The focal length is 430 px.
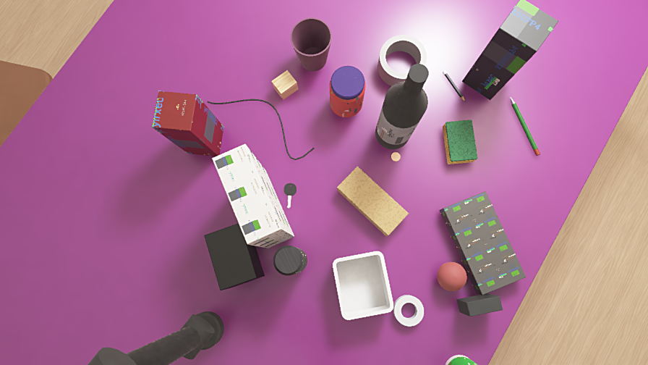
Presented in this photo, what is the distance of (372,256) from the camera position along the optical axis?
88.2cm

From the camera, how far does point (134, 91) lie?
0.966 m

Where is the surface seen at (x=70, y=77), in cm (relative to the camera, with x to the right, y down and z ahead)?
(-58.1, -24.0, 97.6)

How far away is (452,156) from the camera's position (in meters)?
0.887

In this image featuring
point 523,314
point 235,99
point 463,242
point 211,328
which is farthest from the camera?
point 523,314

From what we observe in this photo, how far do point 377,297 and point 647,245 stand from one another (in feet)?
4.039

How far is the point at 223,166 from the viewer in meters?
0.703

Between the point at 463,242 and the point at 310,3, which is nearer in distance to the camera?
the point at 463,242

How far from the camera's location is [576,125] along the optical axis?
92.4cm

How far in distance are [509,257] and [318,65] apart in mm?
560

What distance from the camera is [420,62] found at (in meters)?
0.909

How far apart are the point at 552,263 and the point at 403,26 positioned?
105.1 centimetres

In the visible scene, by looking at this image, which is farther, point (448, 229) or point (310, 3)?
point (310, 3)

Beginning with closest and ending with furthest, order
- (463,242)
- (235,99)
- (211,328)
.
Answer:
(211,328), (463,242), (235,99)

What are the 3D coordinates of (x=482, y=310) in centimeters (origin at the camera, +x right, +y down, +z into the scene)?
(29.6, 23.8, 79.3)

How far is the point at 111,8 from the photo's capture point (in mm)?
1006

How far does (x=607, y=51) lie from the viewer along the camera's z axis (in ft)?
3.125

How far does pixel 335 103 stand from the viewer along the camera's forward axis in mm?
881

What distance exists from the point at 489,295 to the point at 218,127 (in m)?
0.647

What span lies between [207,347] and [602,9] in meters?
1.129

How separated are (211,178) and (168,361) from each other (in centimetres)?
40.9

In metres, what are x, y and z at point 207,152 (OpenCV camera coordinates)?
(-0.246, -0.064, 0.902)
